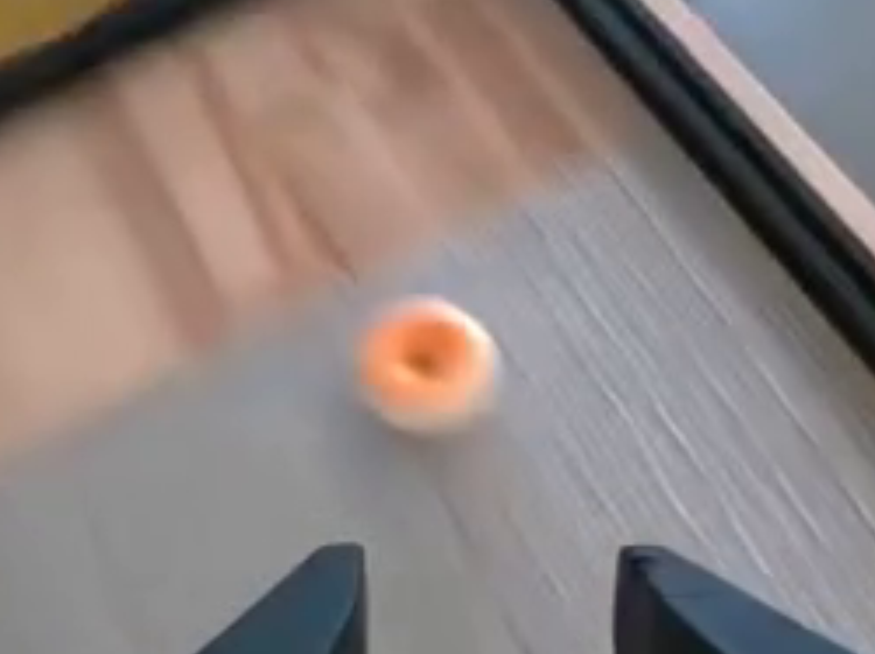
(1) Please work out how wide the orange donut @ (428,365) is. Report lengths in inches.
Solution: Roughly 1.9 inches.
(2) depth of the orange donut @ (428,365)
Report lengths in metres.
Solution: The depth is 0.408 metres.
